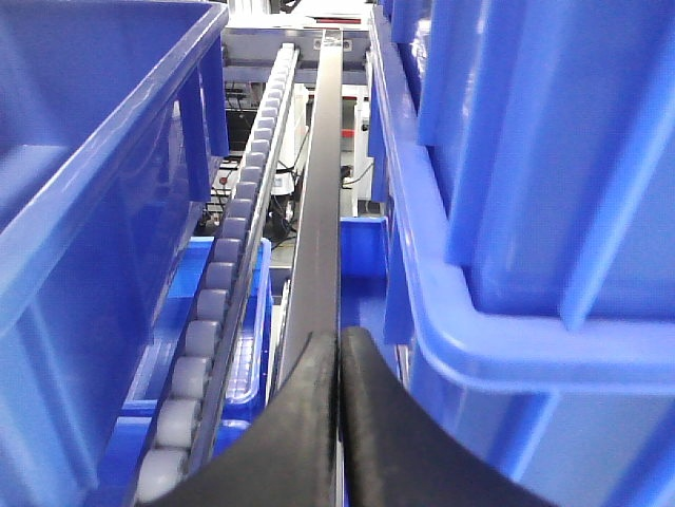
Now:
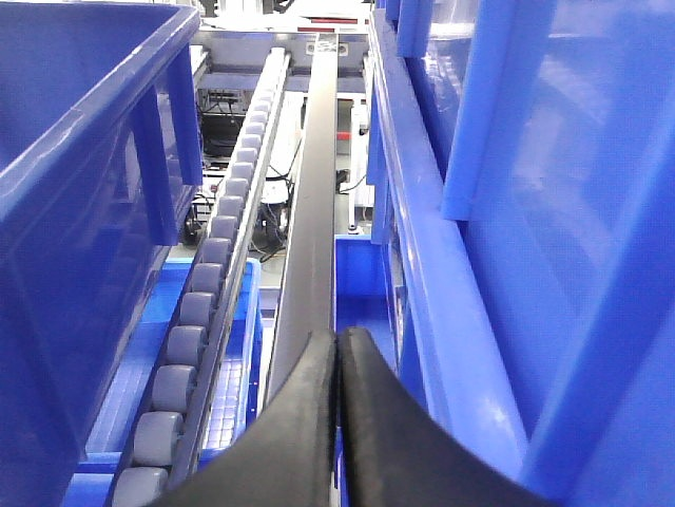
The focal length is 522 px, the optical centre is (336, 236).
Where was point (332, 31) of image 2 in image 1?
[337, 29]
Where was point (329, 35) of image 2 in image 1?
[334, 32]
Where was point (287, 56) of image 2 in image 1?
[296, 51]
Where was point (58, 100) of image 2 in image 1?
[106, 84]
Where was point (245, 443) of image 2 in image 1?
on the gripper
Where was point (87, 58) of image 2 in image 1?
[132, 47]
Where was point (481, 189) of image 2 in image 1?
[442, 121]
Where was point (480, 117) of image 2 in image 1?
[440, 71]
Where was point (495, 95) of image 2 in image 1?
[449, 56]
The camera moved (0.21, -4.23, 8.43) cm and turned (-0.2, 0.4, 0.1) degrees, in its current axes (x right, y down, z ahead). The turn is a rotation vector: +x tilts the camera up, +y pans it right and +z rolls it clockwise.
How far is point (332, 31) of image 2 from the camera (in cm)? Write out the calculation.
Match in image 1: (337, 29)
Lens distortion: small
With the camera's turn undone = (337, 29) rotated by (0.2, -0.4, -0.1) degrees = (333, 27)
Shift in y = 27 - 31 = -4 px, too small to triangulate
Depth ≈ 94.5 cm
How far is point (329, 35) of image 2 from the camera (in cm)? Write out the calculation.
Match in image 1: (334, 32)
Lens distortion: small
With the camera's turn undone = (334, 32) rotated by (0.2, -0.4, -0.1) degrees = (330, 30)
Shift in y = 30 - 35 = -5 px, too small to triangulate
Depth ≈ 93.1 cm
